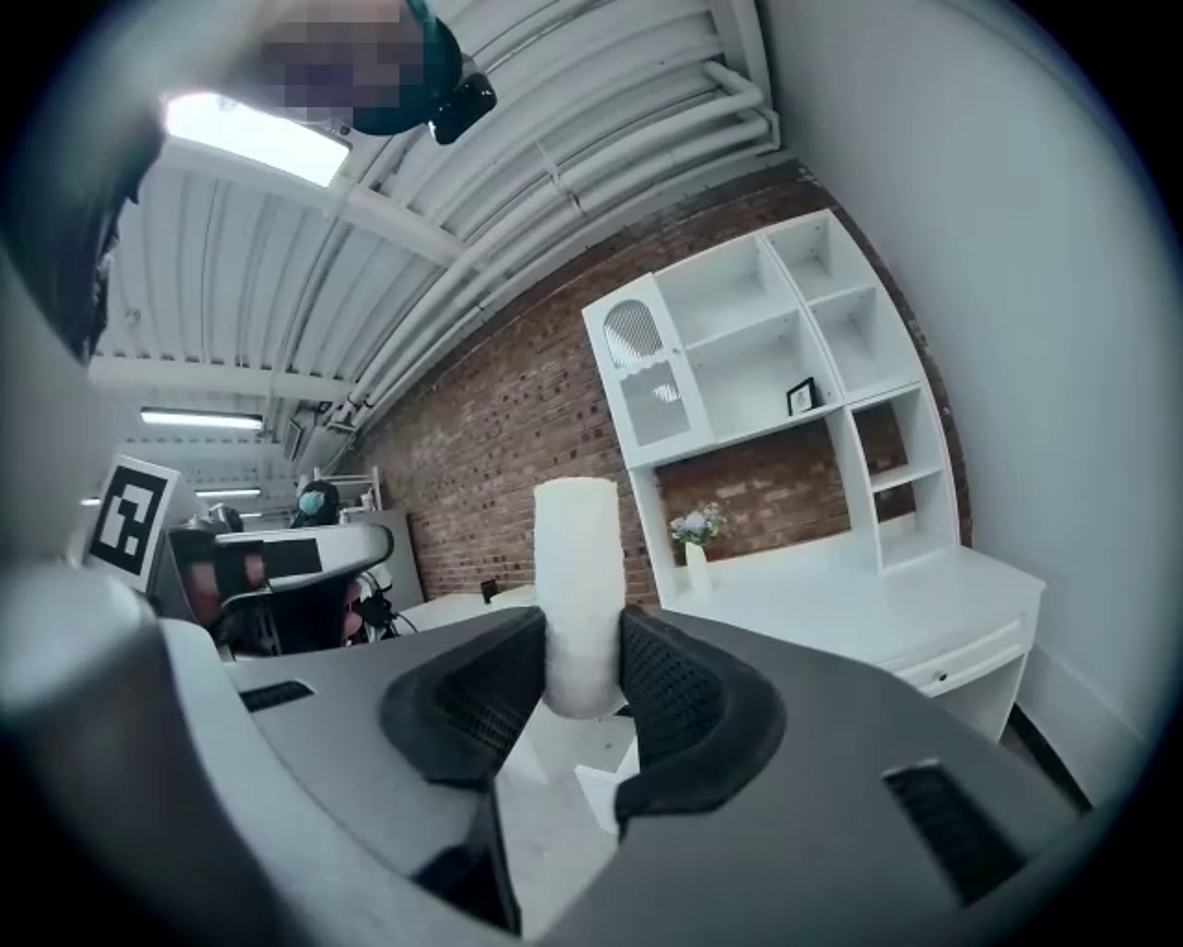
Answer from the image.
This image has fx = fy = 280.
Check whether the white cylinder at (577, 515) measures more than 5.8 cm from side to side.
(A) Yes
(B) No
(B)
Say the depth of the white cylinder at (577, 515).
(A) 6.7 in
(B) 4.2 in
(B)
